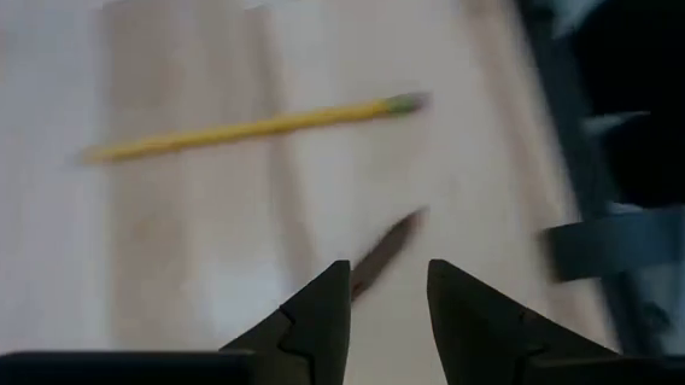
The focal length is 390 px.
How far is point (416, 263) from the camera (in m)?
0.185
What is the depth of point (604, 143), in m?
0.191
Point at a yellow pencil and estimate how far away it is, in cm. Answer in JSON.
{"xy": [403, 104], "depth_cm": 20.3}
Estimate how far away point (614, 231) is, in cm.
17.4
